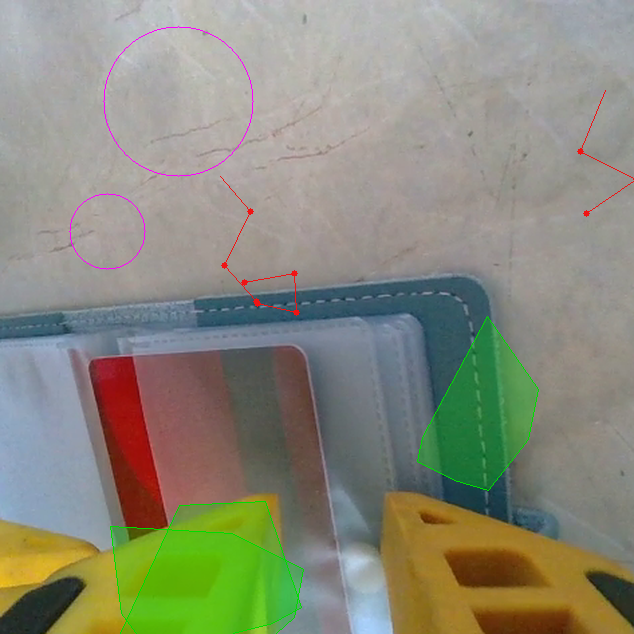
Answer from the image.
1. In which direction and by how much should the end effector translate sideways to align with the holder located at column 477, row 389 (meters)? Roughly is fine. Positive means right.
+0.02
